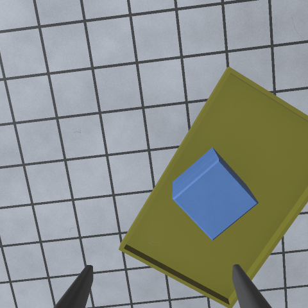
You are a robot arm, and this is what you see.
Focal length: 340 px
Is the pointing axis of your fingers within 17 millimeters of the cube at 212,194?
No
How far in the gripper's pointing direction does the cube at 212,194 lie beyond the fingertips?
60 millimeters
